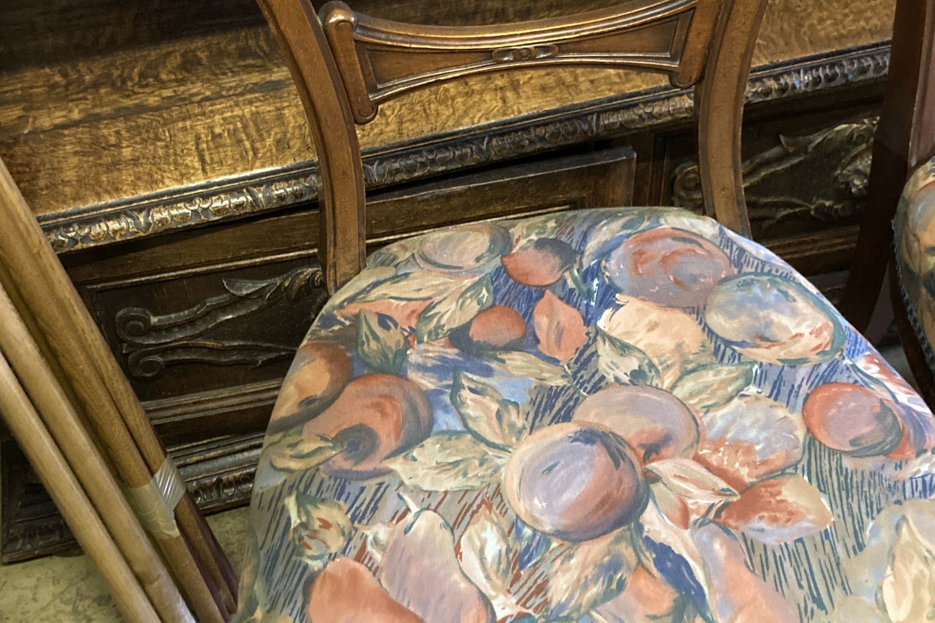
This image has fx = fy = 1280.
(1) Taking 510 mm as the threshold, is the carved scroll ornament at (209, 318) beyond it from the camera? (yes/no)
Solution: yes
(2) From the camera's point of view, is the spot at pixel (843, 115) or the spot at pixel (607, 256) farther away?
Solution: spot at pixel (843, 115)
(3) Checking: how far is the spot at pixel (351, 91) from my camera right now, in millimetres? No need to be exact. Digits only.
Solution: 846
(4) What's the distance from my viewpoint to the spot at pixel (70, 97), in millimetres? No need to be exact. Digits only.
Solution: 1102
